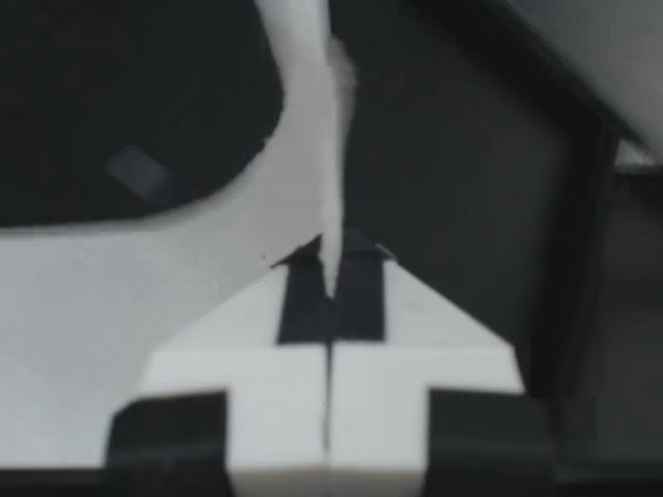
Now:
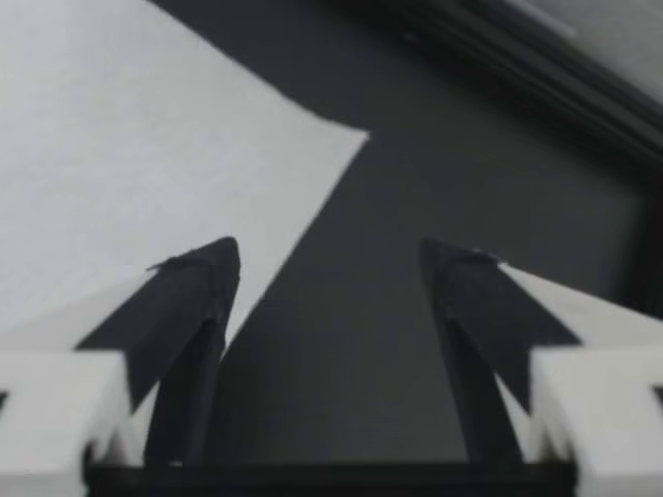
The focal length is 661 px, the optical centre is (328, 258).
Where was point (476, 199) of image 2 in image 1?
[482, 99]
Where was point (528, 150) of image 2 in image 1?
[512, 82]
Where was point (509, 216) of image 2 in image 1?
[501, 115]
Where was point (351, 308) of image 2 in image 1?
[413, 137]
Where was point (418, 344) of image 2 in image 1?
[451, 170]
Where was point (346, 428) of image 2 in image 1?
[411, 204]
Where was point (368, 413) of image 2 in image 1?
[424, 200]
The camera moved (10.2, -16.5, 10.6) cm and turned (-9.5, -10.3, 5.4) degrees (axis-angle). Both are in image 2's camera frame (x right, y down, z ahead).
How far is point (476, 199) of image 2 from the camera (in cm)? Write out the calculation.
Match in image 1: (482, 99)
Lens distortion: small
Corrected for the turn = (482, 99) rotated by (9.5, 10.3, -5.4) degrees = (605, -59)
Shift in y = -59 - 199 = -258 px
Pixels from centre = -59 - 258 = -317 px
Depth = (focal length * move down - pixels from centre * move ahead) / shift = (661 * (-16.5) - (-317) * 10.6) / (-258) = (-10906.5 - (-3360.2)) / (-258) = -7546.3 / (-258) = 29.2 cm
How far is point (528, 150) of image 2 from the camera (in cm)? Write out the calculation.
Match in image 1: (512, 82)
Lens distortion: small
Corrected for the turn = (512, 82) rotated by (9.5, 10.3, -5.4) degrees = (640, -85)
Shift in y = -85 - 150 = -235 px
Pixels from centre = -85 - 258 = -343 px
Depth = (focal length * move down - pixels from centre * move ahead) / shift = (661 * (-16.5) - (-343) * 10.6) / (-235) = (-10906.5 - (-3635.8)) / (-235) = -7270.7 / (-235) = 30.9 cm
